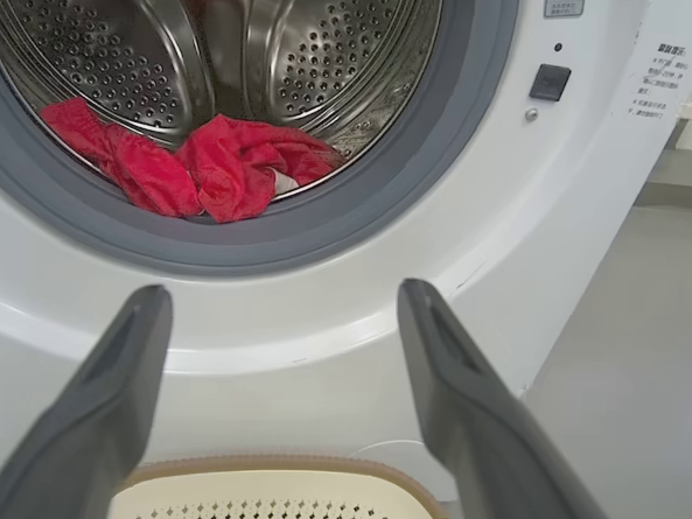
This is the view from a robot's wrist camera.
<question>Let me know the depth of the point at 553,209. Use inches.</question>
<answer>16.2 in</answer>
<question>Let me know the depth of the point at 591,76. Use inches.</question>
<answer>14.3 in</answer>
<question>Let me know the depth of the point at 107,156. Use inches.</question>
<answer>16.1 in</answer>
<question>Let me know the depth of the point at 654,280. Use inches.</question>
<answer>49.9 in</answer>
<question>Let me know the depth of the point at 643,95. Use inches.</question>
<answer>14.4 in</answer>
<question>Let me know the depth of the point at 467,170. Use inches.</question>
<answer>15.6 in</answer>
